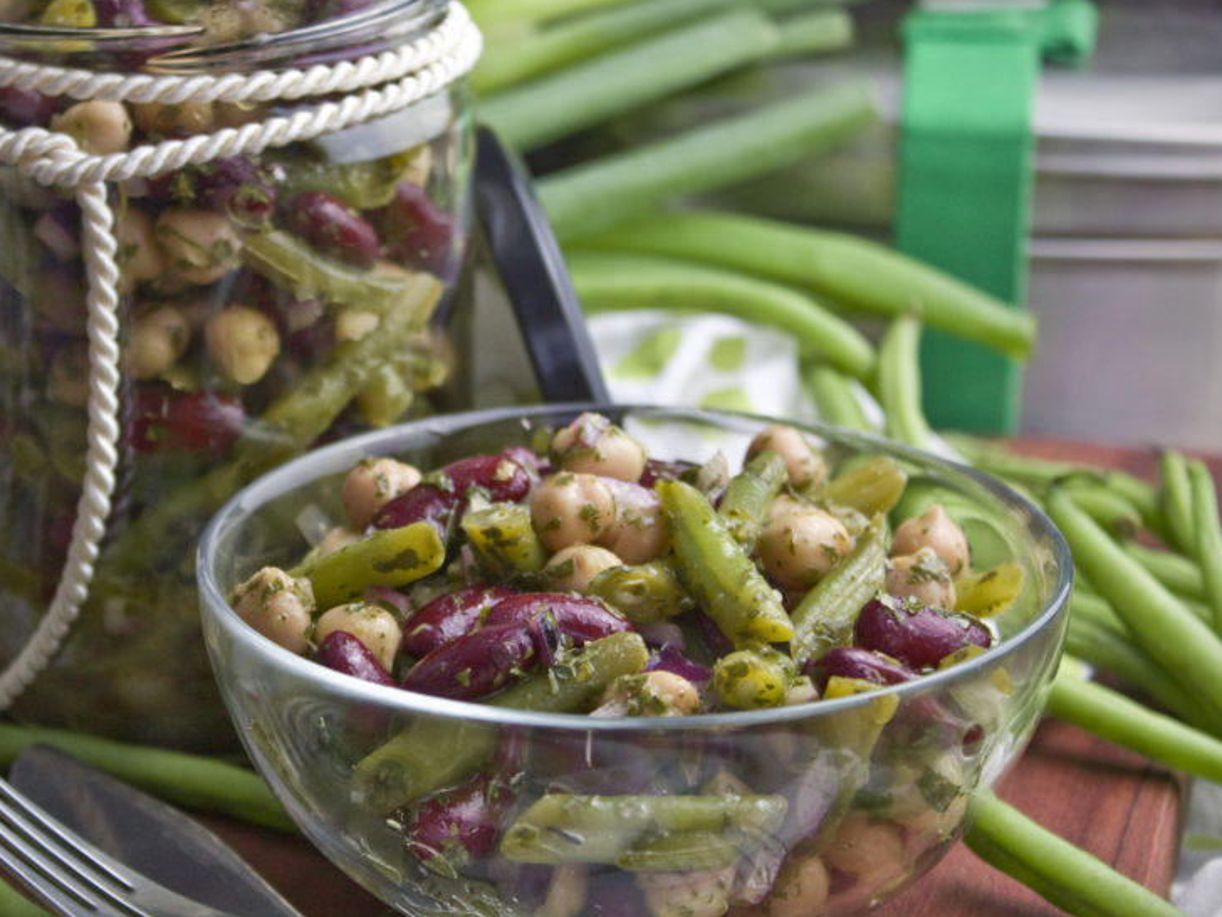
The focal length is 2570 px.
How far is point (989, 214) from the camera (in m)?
0.632
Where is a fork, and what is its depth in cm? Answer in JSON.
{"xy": [141, 899], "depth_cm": 39.4}
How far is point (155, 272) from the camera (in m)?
0.422
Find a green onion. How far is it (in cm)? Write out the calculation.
Position in the image: (704, 157)
Endpoints: (546, 212), (872, 101)
Apparent size = √((872 - 546)² + (212 - 101)²) = 344 px
Real size ≈ 8.4 cm
Distance = focal length · real size / apparent size = 2570 · 8.4 / 344 = 62.8 cm
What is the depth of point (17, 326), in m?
0.434
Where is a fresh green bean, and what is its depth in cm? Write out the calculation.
Position in the image: (826, 272)
Endpoints: (584, 234), (1033, 324)
Apparent size = √((1033 - 584)² + (324 - 234)²) = 458 px
Real size ≈ 10.9 cm
Distance = focal length · real size / apparent size = 2570 · 10.9 / 458 = 61.2 cm
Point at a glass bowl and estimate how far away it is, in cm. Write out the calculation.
Position in the image: (630, 785)
Endpoints: (239, 729), (1023, 743)
Apparent size = √((1023 - 239)² + (743 - 729)²) = 784 px
Real size ≈ 11.0 cm
Distance = focal length · real size / apparent size = 2570 · 11.0 / 784 = 36.1 cm
